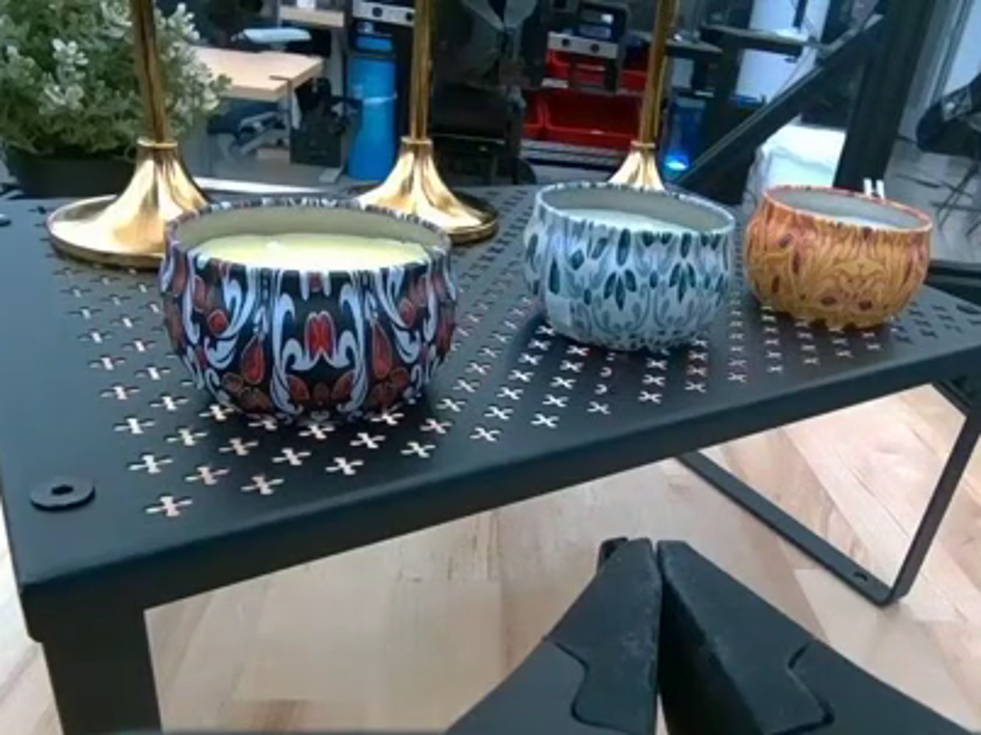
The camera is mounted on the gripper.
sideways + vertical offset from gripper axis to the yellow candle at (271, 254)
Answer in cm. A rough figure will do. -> left 7 cm; up 4 cm
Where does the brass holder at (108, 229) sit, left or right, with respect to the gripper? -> left
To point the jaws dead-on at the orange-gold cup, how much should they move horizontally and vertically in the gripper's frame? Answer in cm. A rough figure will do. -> right 7 cm; up 3 cm
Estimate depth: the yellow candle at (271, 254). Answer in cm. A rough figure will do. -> 16 cm
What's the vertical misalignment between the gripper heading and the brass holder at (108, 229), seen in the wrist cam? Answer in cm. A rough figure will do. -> up 4 cm
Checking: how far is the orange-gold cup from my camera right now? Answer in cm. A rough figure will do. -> 25 cm
